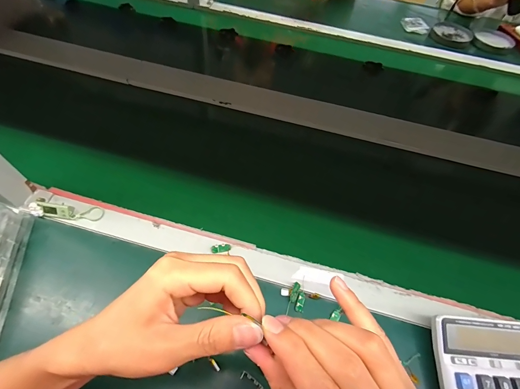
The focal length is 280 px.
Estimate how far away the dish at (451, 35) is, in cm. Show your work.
Edge pixels: (431, 28), (471, 42)
Actual size ~ 13.2 cm
Size in the image = sqrt((471 - 431)**2 + (42 - 28)**2) = 42 px
Distance from the camera = focal length * actual size / size in the image = 280 * 13.2 / 42 = 88.0 cm
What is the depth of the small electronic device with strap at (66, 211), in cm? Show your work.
Edge pixels: (28, 208), (103, 215)
Actual size ~ 11.8 cm
Size in the image = sqrt((103 - 28)**2 + (215 - 208)**2) = 75 px
Distance from the camera = focal length * actual size / size in the image = 280 * 11.8 / 75 = 44.1 cm
